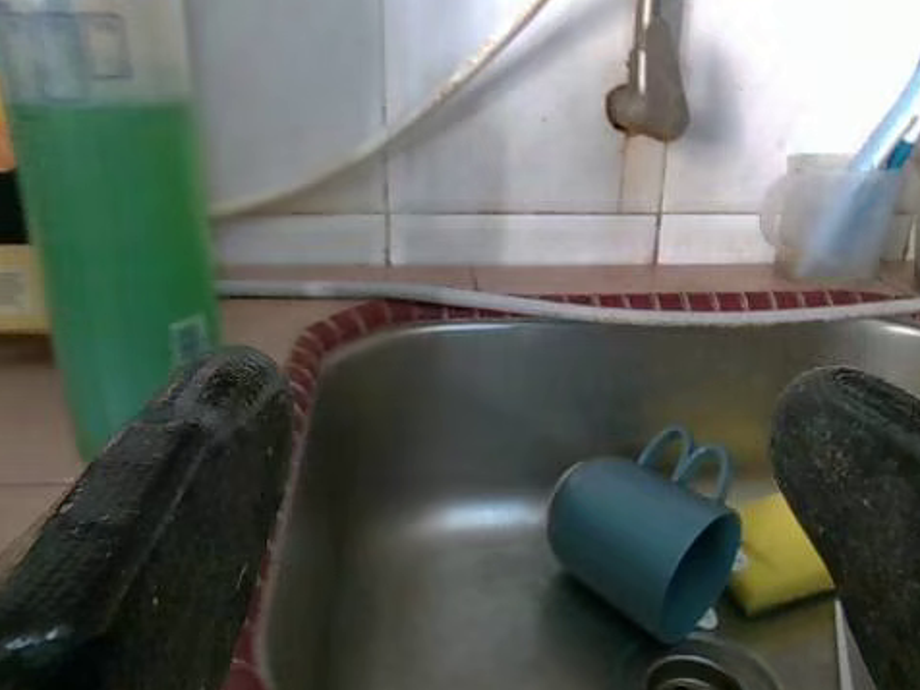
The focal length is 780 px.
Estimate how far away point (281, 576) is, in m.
0.264
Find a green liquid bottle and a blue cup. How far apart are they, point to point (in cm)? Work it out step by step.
Green liquid bottle: pixel (87, 43), depth ≈ 23.9 cm
Blue cup: pixel (652, 542), depth ≈ 41.5 cm
Difference across the image ≈ 29.4 cm
Depth difference = 41.5 - 23.9 = 17.6 cm
Straight-line distance = √(difference across the image² + depth difference²) = √(29.4² + 17.6²) = 34.3 cm
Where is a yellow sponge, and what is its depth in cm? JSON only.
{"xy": [779, 569], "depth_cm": 45.8}
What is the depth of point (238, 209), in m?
0.511
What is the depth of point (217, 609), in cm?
7.7
